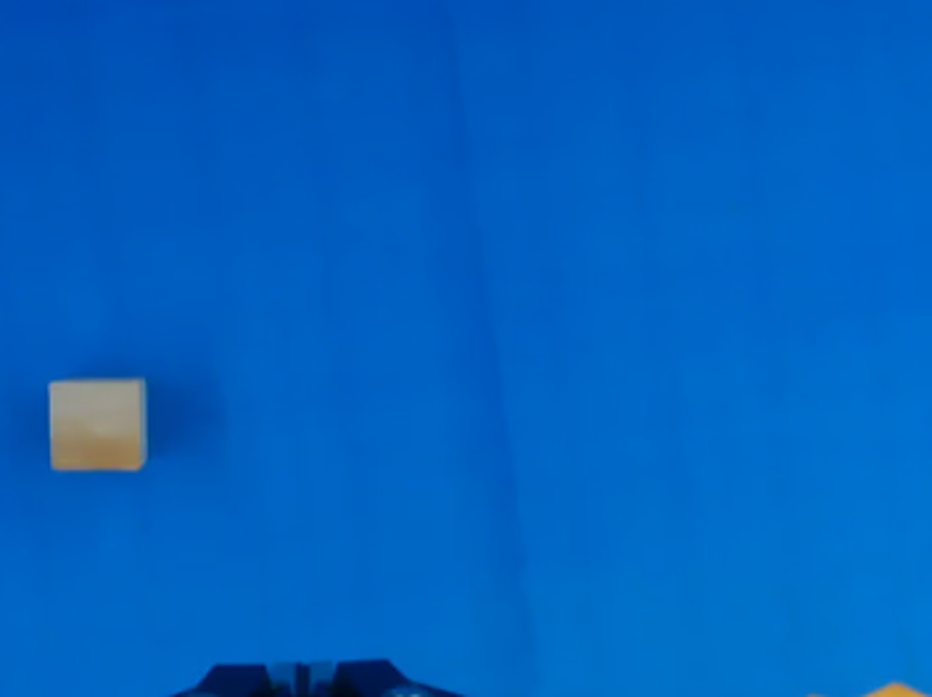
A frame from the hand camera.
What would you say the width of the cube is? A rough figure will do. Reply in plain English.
Around 33 millimeters, I'd say.
